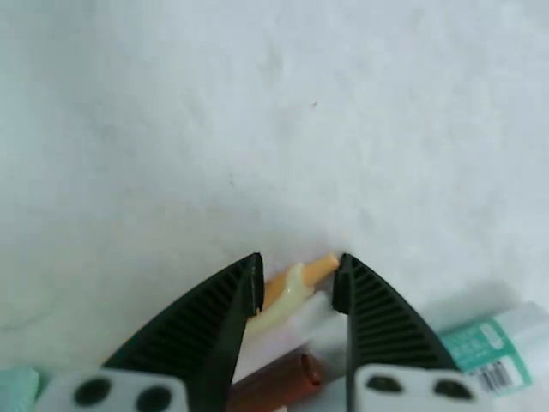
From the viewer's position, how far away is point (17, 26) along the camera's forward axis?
14.0 centimetres

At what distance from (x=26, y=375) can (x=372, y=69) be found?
180 millimetres

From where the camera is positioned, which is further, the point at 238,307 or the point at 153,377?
the point at 238,307

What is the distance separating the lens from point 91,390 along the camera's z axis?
7.6cm

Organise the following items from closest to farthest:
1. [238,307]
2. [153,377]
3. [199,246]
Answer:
[153,377]
[238,307]
[199,246]

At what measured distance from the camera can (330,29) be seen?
0.429ft

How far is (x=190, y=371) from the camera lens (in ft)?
0.28

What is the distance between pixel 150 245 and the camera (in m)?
0.15

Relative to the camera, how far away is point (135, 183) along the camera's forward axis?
0.14 metres

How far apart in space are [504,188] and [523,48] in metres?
0.05

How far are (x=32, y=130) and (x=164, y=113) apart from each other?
5.2 cm

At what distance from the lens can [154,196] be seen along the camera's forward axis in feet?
0.48

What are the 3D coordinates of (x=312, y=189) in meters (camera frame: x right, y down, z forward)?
(0.011, -0.006, 0.141)

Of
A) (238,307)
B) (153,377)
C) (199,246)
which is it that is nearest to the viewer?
(153,377)

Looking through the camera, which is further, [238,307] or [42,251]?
[42,251]

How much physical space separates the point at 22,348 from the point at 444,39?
7.86 inches

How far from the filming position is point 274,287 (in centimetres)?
13.9

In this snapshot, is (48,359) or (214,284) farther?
(48,359)

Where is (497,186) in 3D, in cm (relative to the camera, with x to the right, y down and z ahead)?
(7.4, -0.7, 13.4)

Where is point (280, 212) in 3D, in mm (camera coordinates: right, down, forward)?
(-1, 2, 143)

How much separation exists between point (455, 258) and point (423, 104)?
56 millimetres

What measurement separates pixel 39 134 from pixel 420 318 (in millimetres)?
145

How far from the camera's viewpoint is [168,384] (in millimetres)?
77
